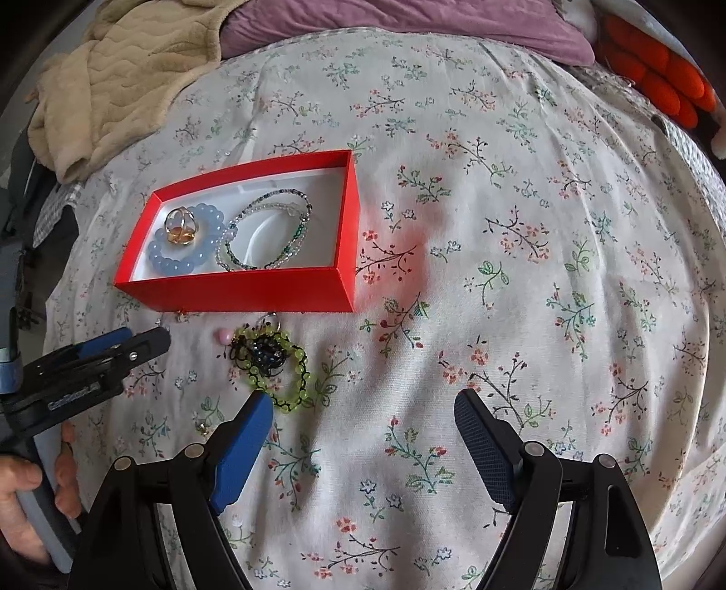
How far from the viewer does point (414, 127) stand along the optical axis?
0.724ft

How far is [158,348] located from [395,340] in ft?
0.53

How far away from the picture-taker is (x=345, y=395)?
0.530 feet

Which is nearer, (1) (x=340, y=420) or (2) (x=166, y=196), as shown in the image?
(1) (x=340, y=420)

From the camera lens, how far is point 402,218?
0.658 ft

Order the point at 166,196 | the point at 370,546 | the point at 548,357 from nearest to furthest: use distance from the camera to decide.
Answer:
1. the point at 370,546
2. the point at 548,357
3. the point at 166,196

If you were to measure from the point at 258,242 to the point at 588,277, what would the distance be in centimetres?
24.2

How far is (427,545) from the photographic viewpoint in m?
0.12

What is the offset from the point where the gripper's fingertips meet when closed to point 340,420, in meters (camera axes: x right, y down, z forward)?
(-0.015, 0.023, 0.028)

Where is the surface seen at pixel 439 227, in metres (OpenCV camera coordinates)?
(0.054, -0.065, 0.186)

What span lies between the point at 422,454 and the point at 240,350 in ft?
0.45

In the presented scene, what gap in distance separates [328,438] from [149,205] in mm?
233

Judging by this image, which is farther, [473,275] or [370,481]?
[473,275]

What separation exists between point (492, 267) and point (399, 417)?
0.12 m

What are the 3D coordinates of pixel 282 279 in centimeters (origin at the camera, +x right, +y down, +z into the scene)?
(-4.2, -2.0, 13.8)

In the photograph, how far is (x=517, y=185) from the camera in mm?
194

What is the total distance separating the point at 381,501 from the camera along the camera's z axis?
0.456 ft

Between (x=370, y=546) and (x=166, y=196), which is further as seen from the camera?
(x=166, y=196)

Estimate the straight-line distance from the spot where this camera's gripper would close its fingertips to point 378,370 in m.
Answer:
0.03

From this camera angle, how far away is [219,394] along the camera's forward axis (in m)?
0.17

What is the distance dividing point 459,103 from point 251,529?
427 mm

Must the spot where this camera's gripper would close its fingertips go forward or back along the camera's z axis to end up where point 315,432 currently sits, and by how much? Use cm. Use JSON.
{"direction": "forward", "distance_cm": 2.8}

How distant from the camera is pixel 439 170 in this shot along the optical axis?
20.3 centimetres

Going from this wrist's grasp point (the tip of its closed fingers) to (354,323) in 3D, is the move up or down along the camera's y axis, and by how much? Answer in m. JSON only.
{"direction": "up", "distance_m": 0.034}

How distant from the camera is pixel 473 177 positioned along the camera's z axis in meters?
0.20

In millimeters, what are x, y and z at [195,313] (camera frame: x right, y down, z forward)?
(-133, -5, 192)

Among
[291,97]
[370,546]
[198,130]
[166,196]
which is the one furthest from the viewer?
[198,130]
